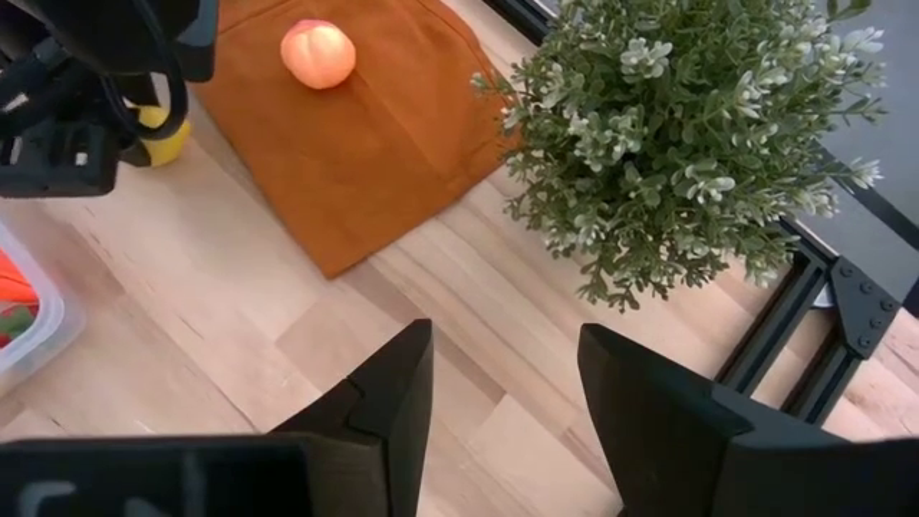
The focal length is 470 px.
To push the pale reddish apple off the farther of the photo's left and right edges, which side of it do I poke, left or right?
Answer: left
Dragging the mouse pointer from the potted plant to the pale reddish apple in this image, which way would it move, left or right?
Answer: left
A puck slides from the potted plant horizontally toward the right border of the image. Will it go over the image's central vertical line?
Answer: no
